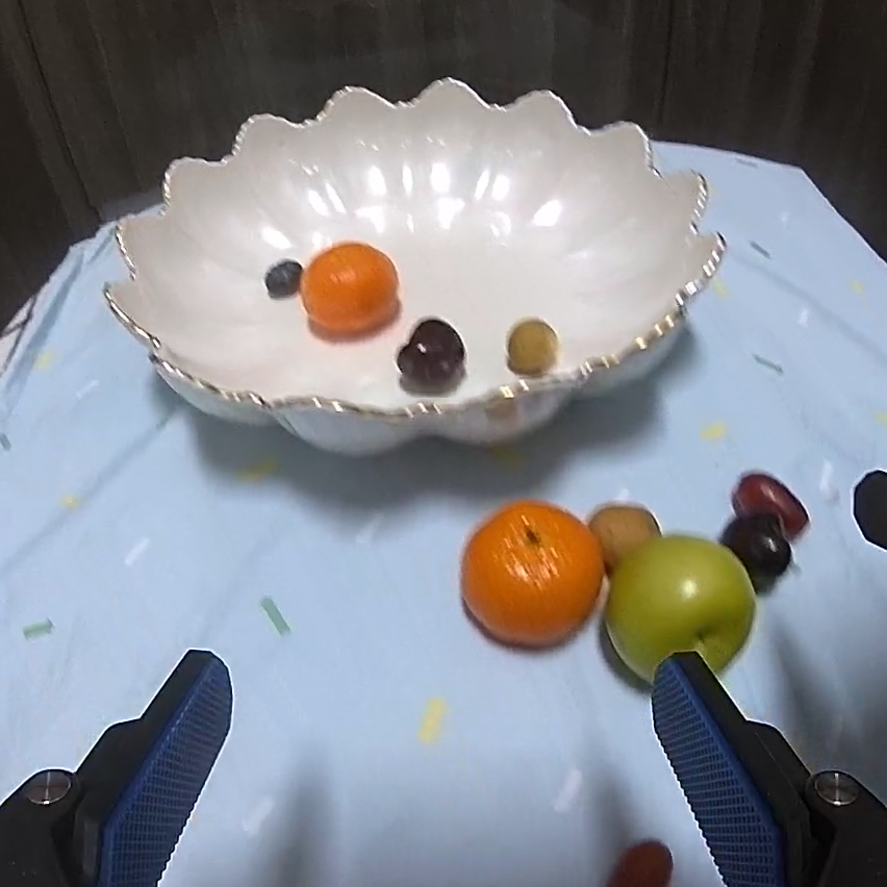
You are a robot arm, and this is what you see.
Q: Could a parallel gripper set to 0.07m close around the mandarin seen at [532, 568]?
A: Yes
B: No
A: A
